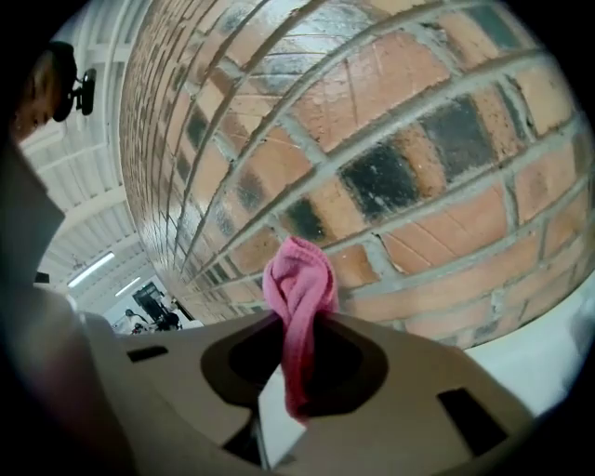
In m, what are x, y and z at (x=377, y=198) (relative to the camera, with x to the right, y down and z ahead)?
(0.061, -0.028, 0.094)

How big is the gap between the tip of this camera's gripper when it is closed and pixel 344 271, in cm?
6.6

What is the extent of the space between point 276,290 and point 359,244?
0.080 meters

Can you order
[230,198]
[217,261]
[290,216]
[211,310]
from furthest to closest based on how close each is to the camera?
[211,310] → [217,261] → [230,198] → [290,216]

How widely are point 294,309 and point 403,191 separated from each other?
0.113 metres

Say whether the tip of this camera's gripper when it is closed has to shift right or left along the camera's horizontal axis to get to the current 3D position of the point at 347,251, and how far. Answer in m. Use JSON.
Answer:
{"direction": "right", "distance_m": 0.054}

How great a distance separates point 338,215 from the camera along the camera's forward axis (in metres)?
0.114

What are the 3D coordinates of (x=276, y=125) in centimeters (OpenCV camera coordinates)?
(-1.7, -9.2, 9.9)

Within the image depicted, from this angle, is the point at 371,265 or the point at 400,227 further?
the point at 371,265

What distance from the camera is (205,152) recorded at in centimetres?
14.6

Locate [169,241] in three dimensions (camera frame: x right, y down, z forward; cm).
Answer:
(-47.0, 2.2, 41.4)

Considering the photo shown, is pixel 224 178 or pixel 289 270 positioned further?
pixel 224 178

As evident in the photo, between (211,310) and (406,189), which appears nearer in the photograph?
(406,189)

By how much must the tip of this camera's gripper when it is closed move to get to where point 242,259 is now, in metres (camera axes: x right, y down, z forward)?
(-0.079, -0.014, 0.105)

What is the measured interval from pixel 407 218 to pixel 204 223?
10.81 inches

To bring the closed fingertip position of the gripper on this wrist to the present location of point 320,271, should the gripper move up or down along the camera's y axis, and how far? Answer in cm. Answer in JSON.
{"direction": "up", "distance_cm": 2.8}

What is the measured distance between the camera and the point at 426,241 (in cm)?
8.9

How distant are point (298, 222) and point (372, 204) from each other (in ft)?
0.222

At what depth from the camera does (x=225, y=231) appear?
0.650 feet

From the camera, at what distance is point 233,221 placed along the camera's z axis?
0.178 m

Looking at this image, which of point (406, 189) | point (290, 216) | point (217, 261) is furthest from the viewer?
point (217, 261)

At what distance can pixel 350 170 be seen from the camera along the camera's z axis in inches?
3.70

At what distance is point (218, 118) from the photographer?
0.380 feet

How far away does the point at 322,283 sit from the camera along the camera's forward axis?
0.092 m

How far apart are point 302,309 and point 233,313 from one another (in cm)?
43.7

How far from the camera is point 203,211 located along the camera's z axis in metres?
0.204

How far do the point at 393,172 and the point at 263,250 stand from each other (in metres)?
0.159
